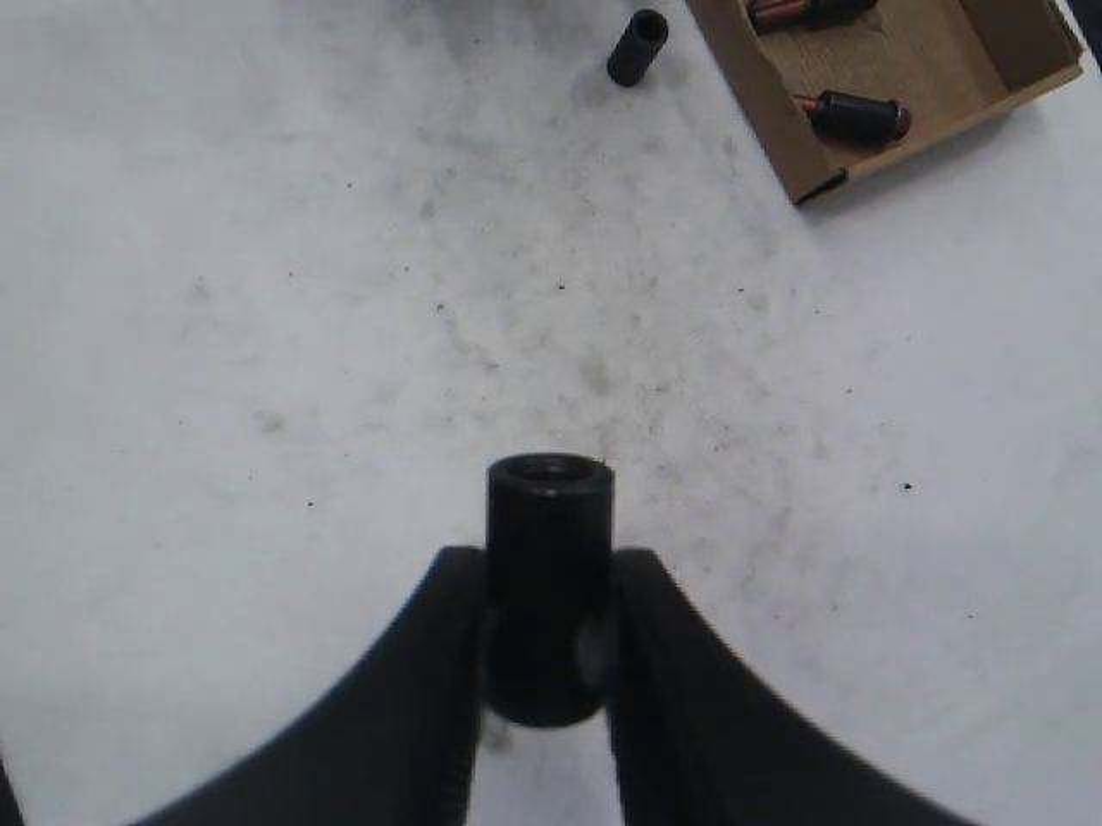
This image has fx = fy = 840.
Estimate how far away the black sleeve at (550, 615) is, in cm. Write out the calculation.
Physical span ≈ 3.6 cm
Edges: (550, 453), (550, 727)
Apparent span = 727 - 453 = 274 px
Depth = focal length × physical span / apparent span = 840 × 3.6 / 274 = 11.0 cm
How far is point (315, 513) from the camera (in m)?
0.33
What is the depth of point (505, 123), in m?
0.38
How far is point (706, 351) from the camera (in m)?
0.38
